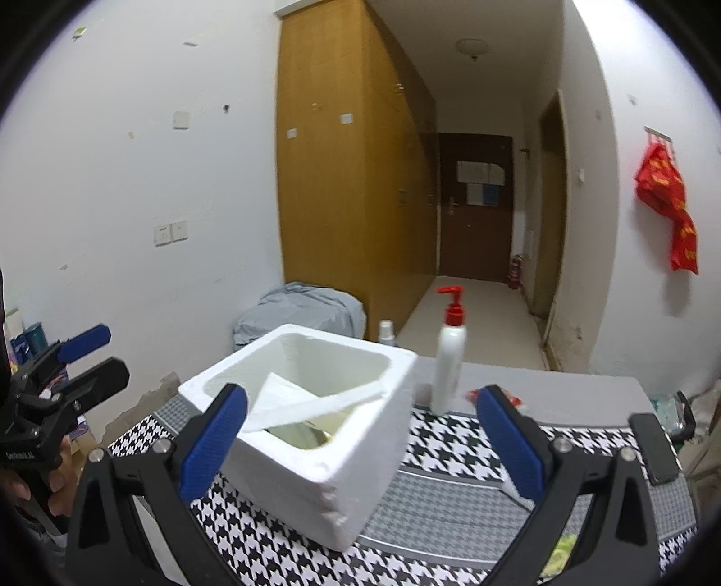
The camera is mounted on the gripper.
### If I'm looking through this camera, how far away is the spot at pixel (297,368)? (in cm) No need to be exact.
34 centimetres.

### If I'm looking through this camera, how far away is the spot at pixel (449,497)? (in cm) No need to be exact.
26 centimetres.

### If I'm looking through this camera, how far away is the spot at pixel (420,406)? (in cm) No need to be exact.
42 centimetres.

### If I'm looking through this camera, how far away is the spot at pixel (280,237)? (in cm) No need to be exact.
165 centimetres.

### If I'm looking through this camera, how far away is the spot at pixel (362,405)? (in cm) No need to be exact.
21 centimetres.

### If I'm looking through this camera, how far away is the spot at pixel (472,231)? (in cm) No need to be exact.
345 centimetres.

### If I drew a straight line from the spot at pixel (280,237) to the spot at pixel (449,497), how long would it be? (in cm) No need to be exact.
166 centimetres.

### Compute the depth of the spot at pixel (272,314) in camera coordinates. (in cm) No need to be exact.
139 centimetres.

